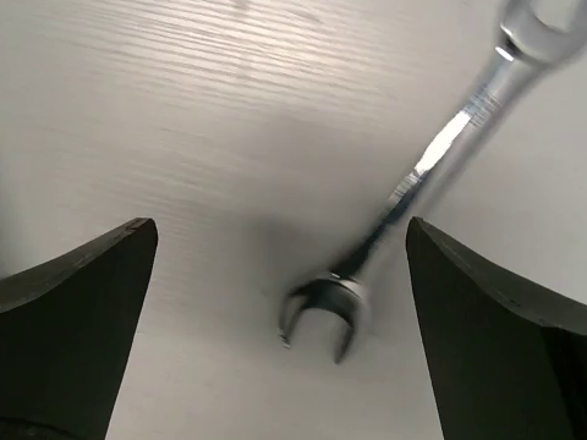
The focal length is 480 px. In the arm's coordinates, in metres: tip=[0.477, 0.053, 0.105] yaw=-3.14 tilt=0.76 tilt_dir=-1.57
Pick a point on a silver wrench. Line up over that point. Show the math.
Silver wrench: at (532, 48)
Going straight down, the gripper lands at: (286, 188)
Error right in the picture: about 0.118 m
Error up in the picture: about 0.070 m
Picture right, in the arm's axes = (cos(yaw), sin(yaw)) = (cos(-3.14), sin(-3.14)) = (-1.000, -0.002)
Picture up, in the arm's axes = (-sin(yaw), cos(yaw)) = (0.002, -1.000)
Move = error right * picture right + error up * picture up = 0.118 * (-1.000, -0.002) + 0.070 * (0.002, -1.000) = (-0.118, -0.070) m
Target = tip + move = (0.477, 0.053) + (-0.118, -0.070) = (0.359, -0.017) m
Length of the move = sqrt((-0.118)^2 + (-0.070)^2) = 0.137 m
Lined up before the move (within 0.02 m)? 0.137 >= 0.02, so no
